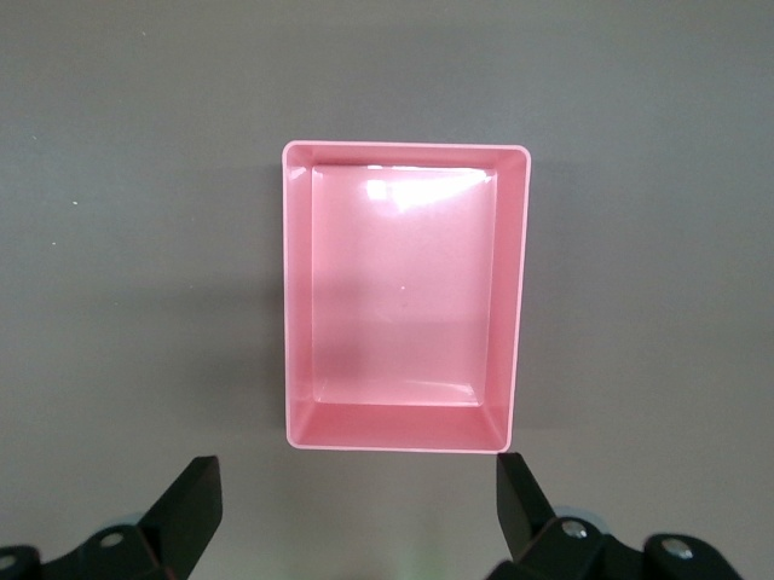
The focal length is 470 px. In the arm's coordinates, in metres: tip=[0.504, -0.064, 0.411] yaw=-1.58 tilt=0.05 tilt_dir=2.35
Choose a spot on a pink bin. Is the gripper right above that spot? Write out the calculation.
Pink bin: pixel (405, 297)
Where the gripper would land: (390, 288)
Offset right in the image ≈ 0.018 m
Offset up in the image ≈ -0.011 m
Image right, in the arm's axes = (cos(yaw), sin(yaw)) = (cos(-1.58), sin(-1.58)) = (-0.009, -1.000)
Image up, in the arm's axes = (-sin(yaw), cos(yaw)) = (1.000, -0.009)
Move = offset right × image right + offset up × image up = 0.018 × (-0.009, -1.000) + (-0.011) × (1.000, -0.009) = (-0.011, -0.018) m
Target = tip + move = (0.504, -0.064) + (-0.011, -0.018) = (0.493, -0.082) m
Distance to move = √((-0.011)² + (-0.018)²) = 0.021 m
Lined up (within 0.02 m)? 0.021 ≥ 0.02, so no
